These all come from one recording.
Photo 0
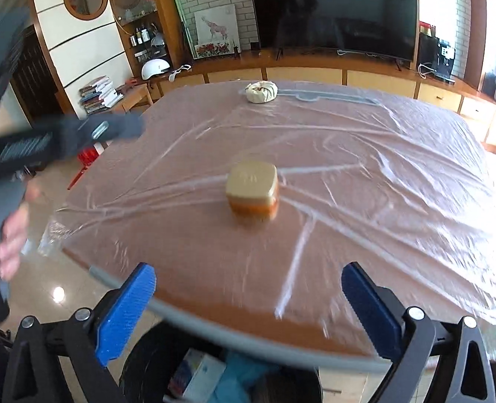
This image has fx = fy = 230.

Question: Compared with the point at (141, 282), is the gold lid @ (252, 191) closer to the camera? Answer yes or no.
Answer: No

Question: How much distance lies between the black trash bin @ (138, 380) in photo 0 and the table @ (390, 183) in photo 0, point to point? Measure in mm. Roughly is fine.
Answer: 380 millimeters

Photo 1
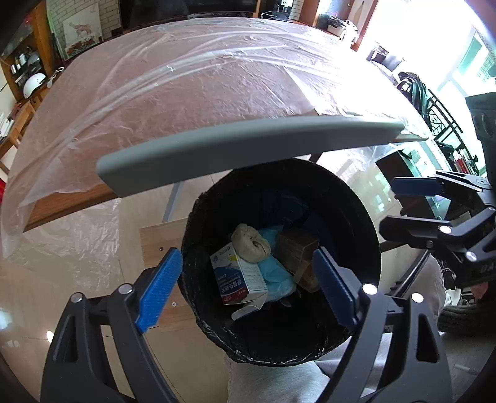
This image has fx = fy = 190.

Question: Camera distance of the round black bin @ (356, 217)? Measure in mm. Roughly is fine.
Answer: 219 millimeters

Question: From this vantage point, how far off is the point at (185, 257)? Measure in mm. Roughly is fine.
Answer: 170 millimeters

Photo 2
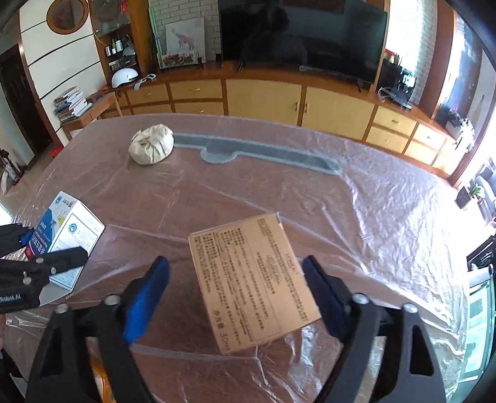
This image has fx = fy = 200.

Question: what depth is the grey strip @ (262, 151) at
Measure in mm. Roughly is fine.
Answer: 213 millimeters

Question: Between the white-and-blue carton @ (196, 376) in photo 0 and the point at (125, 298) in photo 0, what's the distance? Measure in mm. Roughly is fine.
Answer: 249 millimeters

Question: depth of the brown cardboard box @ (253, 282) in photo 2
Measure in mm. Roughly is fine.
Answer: 75 millimeters

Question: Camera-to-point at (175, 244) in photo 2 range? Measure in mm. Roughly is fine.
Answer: 145 millimeters

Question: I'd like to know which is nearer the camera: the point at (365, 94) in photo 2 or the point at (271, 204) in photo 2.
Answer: The point at (271, 204) in photo 2

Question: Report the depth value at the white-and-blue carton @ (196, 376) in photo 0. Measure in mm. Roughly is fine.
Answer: 232 millimeters

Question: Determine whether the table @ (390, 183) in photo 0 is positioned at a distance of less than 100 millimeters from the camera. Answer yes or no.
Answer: No

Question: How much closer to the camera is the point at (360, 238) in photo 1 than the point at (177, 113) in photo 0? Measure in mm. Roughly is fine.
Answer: 195 millimeters

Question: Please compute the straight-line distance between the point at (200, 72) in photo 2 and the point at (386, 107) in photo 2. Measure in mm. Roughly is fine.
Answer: 1484 millimeters

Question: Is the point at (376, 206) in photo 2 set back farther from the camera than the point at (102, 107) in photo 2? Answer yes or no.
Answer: No

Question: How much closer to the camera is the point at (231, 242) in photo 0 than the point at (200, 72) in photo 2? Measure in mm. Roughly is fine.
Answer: 1078 millimeters

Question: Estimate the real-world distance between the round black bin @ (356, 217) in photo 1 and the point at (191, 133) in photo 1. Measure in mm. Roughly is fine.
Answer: 220 millimeters

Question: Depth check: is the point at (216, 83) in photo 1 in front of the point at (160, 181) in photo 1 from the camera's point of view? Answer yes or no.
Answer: No

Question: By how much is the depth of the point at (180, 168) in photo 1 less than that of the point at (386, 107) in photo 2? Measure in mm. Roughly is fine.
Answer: 999 millimeters

